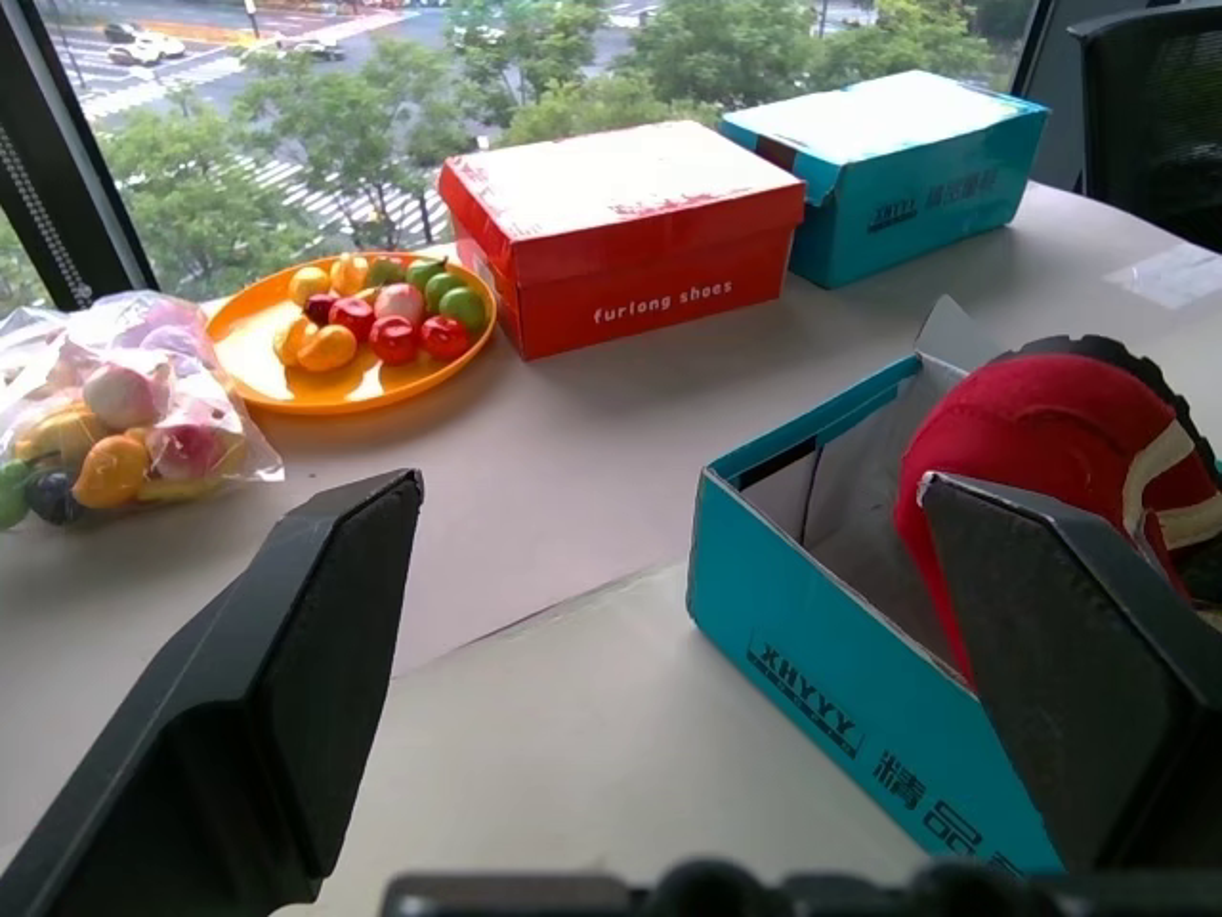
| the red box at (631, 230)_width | 0.222m |
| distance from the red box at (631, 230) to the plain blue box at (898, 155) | 0.210m |
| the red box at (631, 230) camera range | 0.464m |
